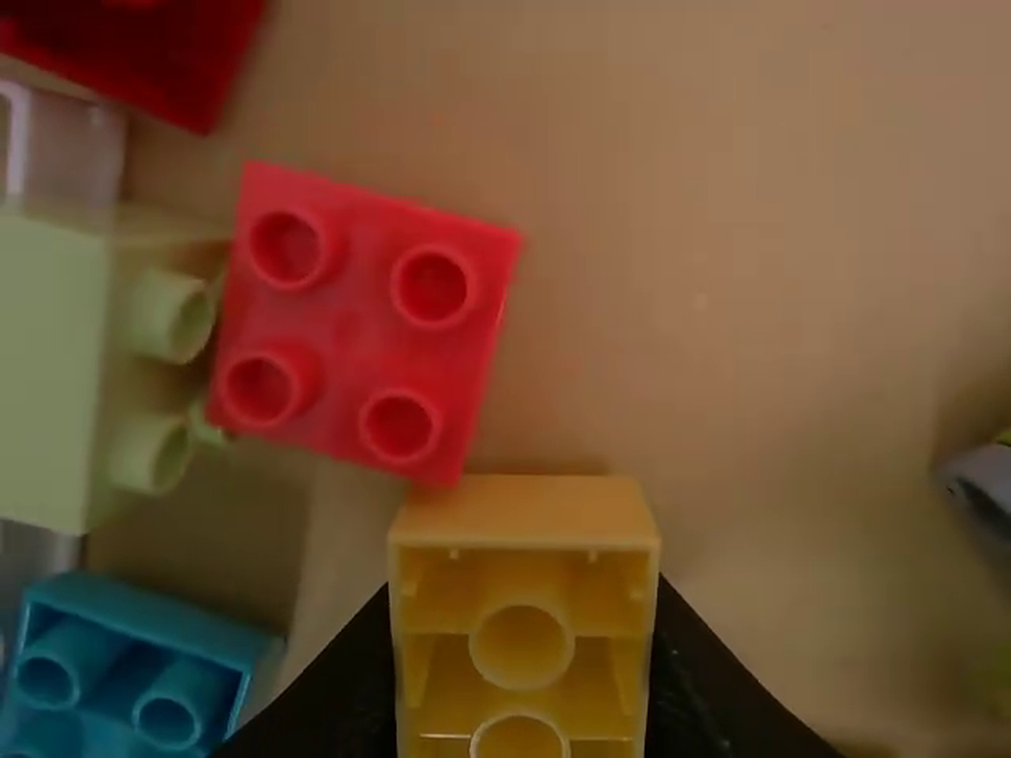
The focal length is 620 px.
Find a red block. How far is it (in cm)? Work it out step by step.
Location: (367, 299)
Opposite edges: (226, 290), (490, 362)
Size in pixels = √((490 − 226)² + (362 − 290)²) = 274 px
Physical size ≈ 3.1 cm
Depth = focal length × physical size / size in pixels = 620 × 3.1 / 274 = 7.0 cm
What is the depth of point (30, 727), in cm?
8.7
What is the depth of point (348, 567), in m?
0.10
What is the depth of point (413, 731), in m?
0.08
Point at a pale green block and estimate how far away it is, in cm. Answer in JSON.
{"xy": [97, 395], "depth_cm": 6.2}
